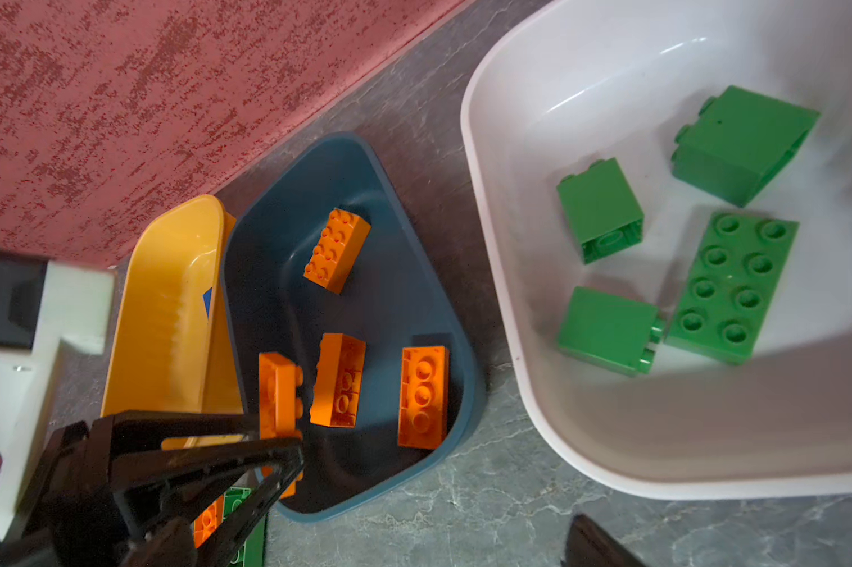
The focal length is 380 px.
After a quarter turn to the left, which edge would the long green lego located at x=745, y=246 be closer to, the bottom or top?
top
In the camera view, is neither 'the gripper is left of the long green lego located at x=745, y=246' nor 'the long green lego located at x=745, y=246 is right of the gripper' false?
yes
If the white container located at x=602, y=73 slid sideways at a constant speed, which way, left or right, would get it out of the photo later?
left
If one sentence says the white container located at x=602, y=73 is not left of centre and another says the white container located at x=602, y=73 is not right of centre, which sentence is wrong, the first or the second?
the second
